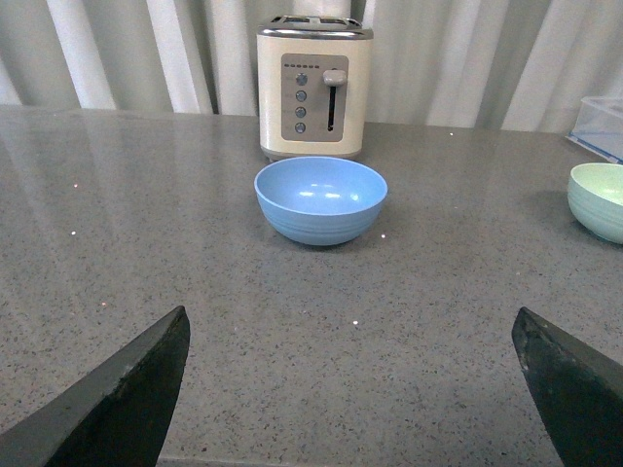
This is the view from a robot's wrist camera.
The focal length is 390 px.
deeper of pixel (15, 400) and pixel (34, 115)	pixel (34, 115)
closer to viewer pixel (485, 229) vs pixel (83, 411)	pixel (83, 411)
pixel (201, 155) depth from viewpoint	62 centimeters
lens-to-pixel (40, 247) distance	38 centimeters
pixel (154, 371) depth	8 centimeters
